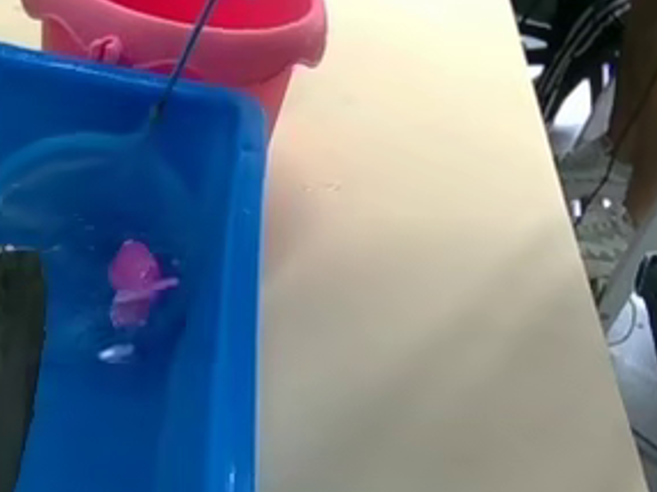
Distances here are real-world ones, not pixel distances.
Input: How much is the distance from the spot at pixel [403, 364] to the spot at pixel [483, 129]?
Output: Around 22.1 cm.
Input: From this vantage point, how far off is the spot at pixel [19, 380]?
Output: Around 8.8 cm.
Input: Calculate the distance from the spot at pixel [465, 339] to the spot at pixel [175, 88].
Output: Around 15.3 cm.
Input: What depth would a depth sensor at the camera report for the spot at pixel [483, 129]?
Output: Around 52.1 cm.
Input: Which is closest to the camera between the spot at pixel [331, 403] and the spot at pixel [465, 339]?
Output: The spot at pixel [331, 403].
